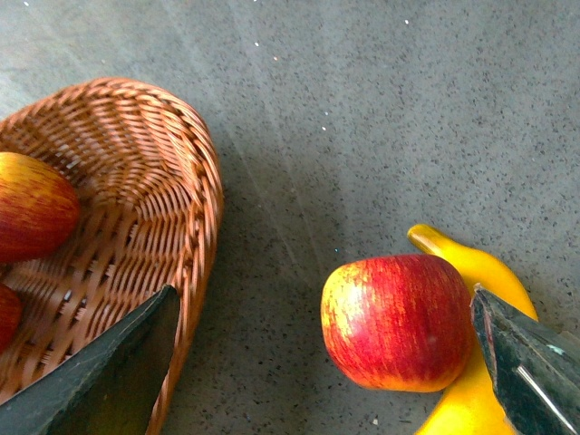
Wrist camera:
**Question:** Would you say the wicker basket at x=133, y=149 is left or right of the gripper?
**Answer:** left

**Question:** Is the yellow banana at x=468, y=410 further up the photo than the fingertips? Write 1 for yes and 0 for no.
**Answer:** 0

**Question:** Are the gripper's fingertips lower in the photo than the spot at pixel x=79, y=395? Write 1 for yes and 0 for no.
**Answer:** 0

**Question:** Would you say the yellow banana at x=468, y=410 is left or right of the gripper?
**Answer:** right

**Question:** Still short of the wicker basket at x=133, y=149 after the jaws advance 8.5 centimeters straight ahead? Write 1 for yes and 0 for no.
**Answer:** 1

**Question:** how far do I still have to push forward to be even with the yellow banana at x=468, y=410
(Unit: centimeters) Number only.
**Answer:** 2

